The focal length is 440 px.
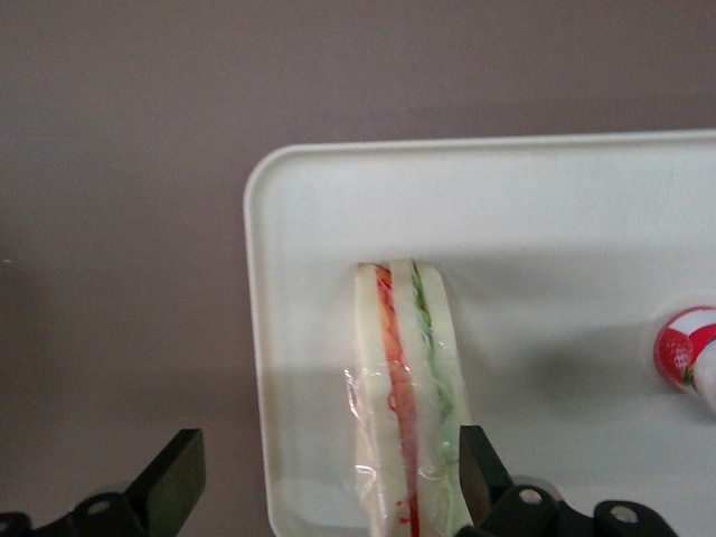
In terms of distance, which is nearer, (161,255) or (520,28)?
(520,28)

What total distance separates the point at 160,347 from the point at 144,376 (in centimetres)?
2.5

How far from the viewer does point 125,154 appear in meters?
0.262

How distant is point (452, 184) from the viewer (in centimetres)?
23.9

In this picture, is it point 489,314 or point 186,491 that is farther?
point 489,314

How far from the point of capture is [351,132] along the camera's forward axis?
0.243 metres

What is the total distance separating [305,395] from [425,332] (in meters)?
0.102

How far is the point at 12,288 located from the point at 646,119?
1.301 feet

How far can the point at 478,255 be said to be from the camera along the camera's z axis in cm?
24.5

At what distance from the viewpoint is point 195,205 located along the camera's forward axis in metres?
0.262

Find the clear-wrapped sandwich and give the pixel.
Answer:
(403,370)

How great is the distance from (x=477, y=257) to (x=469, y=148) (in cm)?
6.0

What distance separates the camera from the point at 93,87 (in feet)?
0.842

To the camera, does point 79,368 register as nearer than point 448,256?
No

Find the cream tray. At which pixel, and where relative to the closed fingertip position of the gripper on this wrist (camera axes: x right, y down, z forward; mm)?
(537,224), offset (109, -80, 75)

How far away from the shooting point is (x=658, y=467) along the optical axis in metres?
0.256

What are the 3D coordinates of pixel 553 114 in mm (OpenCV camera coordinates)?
(102, -85, 229)

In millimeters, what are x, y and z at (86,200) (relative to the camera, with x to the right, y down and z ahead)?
(-172, -47, 270)

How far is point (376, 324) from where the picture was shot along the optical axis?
21.9cm
